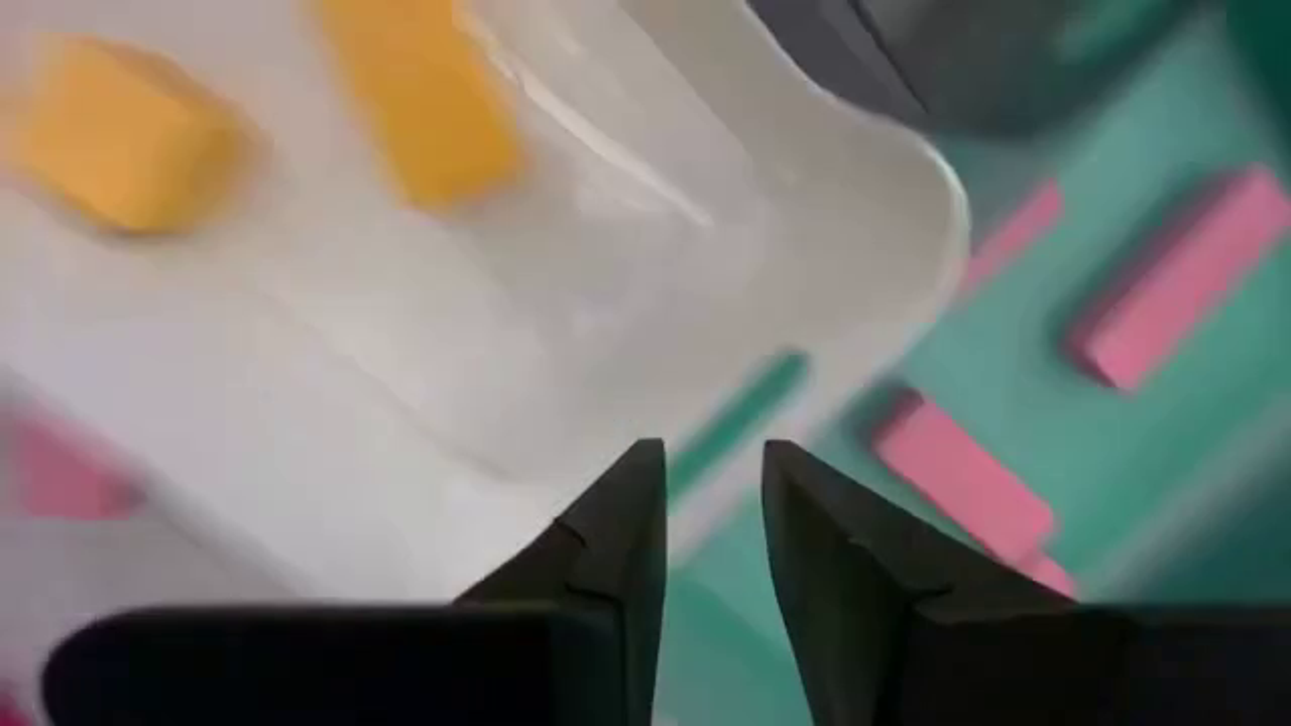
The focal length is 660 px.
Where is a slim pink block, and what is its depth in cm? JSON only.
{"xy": [1126, 339], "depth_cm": 20.6}
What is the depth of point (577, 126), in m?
0.179
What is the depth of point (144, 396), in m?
0.182
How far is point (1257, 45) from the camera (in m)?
0.194
